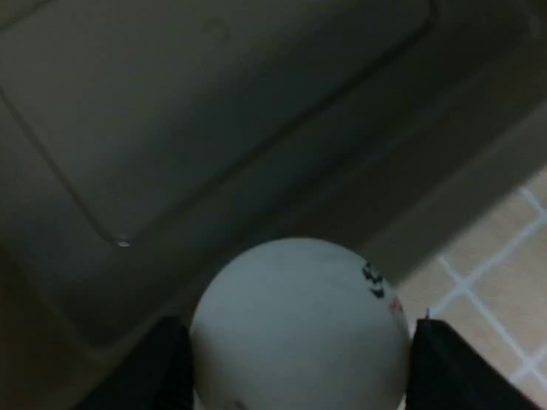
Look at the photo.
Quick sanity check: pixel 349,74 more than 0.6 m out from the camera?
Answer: No
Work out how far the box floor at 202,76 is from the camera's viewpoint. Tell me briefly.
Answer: Its depth is about 0.281 m.
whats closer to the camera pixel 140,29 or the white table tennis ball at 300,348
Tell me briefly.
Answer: Should be the white table tennis ball at 300,348.
